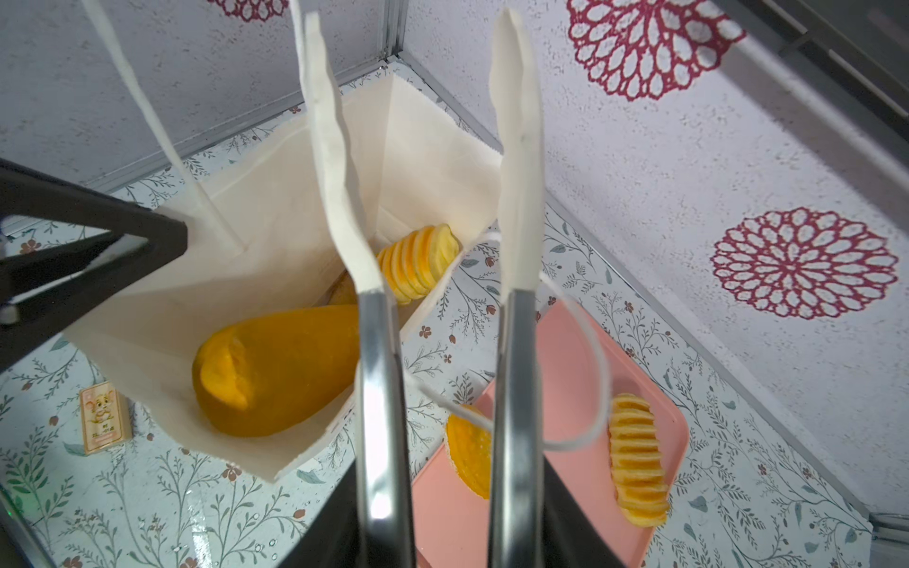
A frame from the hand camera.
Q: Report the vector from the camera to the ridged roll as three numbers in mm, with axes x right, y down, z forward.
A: (241, 218, 406)
